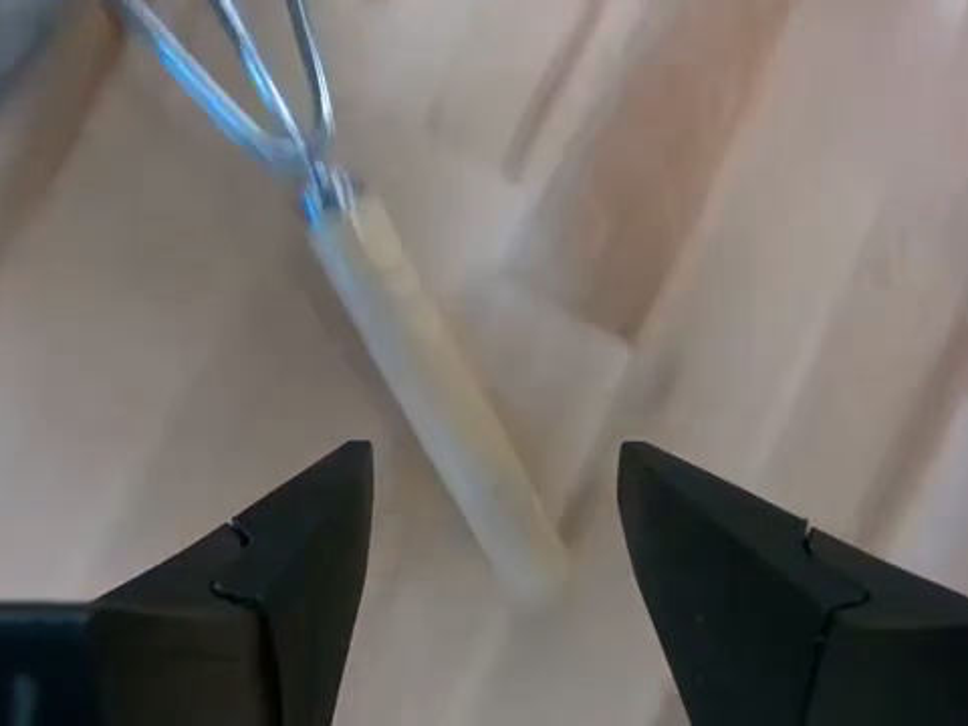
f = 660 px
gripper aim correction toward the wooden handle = 1.3 centimeters to the left, 0.8 centimeters up.
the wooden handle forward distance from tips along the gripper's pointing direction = 3.1 centimeters.
